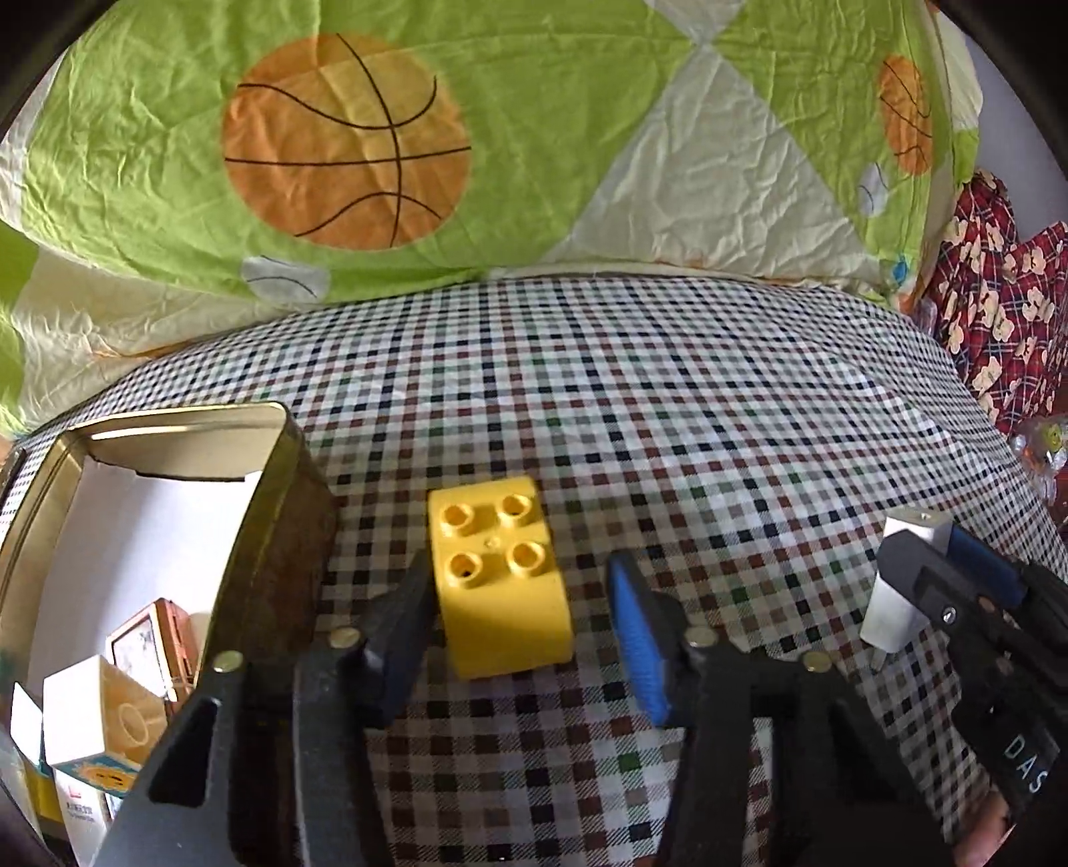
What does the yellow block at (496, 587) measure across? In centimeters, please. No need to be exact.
Around 3 cm, I'd say.

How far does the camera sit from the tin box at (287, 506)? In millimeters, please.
Around 113 mm.

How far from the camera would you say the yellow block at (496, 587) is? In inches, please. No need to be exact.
It's 4 in away.

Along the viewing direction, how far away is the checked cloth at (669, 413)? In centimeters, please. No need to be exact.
About 20 cm.

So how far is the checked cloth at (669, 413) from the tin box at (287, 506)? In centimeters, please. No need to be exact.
Best guess: 17 cm.

